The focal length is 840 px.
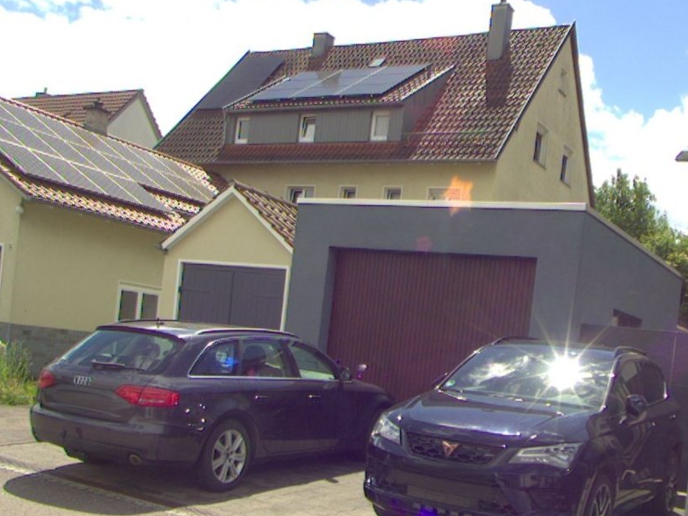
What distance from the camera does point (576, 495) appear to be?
543 cm

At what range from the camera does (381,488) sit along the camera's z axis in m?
6.02

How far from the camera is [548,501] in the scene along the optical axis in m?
5.38

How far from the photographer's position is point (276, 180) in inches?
1108

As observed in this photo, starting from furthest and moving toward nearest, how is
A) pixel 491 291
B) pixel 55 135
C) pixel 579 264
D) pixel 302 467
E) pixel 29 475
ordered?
pixel 55 135 → pixel 491 291 → pixel 579 264 → pixel 302 467 → pixel 29 475

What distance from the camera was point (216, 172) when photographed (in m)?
29.6

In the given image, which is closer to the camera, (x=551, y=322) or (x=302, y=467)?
(x=302, y=467)

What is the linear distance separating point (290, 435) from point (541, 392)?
249 cm

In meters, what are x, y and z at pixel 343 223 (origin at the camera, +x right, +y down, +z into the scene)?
(0.01, -0.47, 12.39)

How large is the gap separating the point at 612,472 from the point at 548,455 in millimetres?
840

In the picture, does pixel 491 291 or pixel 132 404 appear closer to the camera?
pixel 132 404

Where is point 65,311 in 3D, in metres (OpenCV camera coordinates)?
(-5.86, 1.13, 18.27)

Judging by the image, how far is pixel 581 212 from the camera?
34.1 feet

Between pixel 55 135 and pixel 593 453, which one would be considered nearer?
pixel 593 453

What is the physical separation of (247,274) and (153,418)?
23.6 ft

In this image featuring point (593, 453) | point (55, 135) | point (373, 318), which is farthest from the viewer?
point (55, 135)

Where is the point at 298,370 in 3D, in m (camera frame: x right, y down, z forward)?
(-0.45, 1.10, 8.47)

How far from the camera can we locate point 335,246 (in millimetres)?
12404

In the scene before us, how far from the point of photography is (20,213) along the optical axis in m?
17.3

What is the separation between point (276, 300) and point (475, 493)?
839 centimetres

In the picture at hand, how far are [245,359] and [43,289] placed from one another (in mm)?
11230

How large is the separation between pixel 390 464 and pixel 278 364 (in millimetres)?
3571

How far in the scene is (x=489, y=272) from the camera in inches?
443
